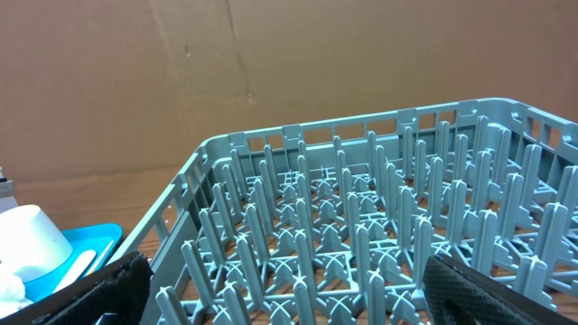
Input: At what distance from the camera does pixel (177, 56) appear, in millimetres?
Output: ~573 millimetres.
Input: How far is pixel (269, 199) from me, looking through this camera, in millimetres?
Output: ~446 millimetres.
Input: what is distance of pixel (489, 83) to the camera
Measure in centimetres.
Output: ~53.8 centimetres.
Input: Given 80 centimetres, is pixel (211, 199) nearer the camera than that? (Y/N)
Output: Y.
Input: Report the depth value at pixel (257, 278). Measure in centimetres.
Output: ~27.9 centimetres.
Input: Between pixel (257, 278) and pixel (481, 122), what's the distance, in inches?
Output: ~16.0 inches.
